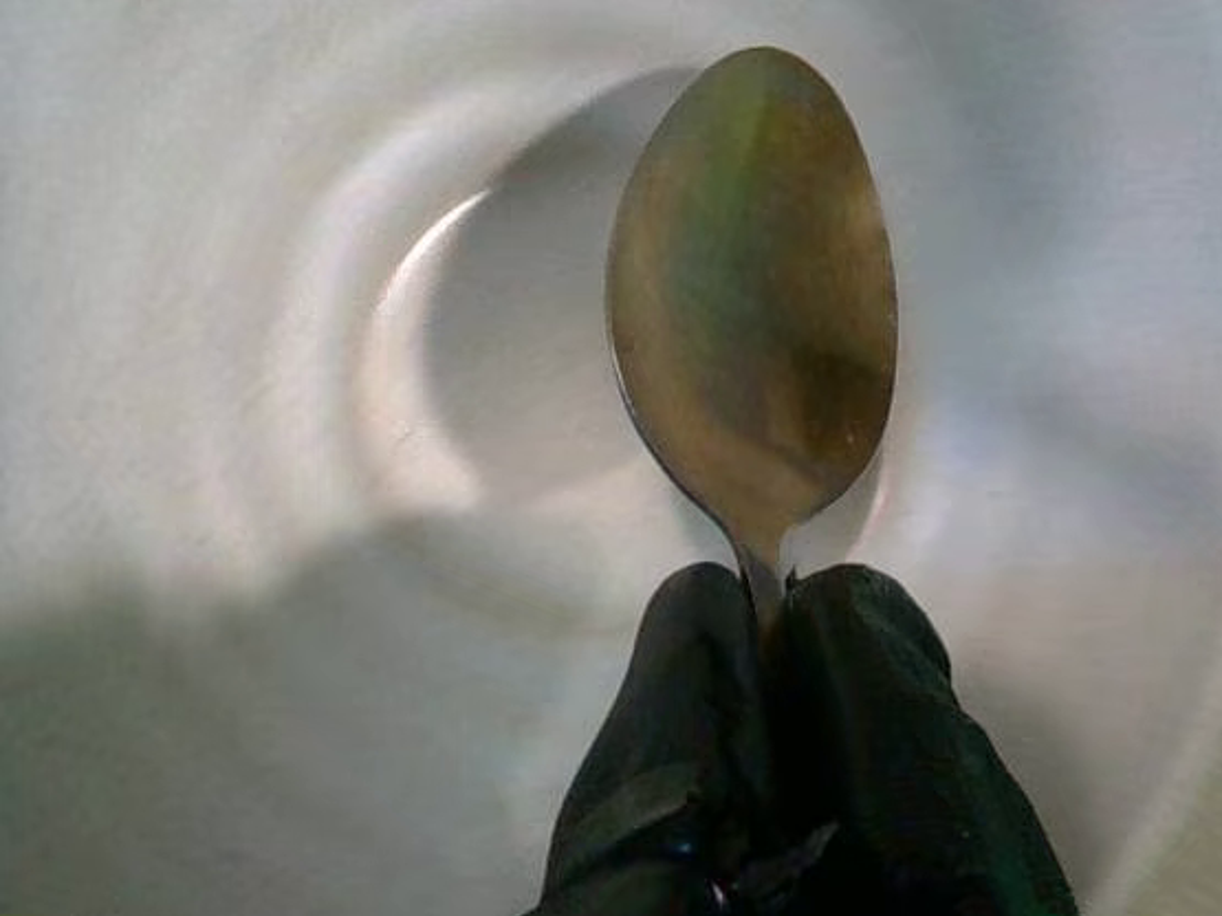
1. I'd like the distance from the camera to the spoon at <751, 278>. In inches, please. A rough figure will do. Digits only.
4
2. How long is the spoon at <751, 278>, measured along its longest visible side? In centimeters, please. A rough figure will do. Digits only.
6
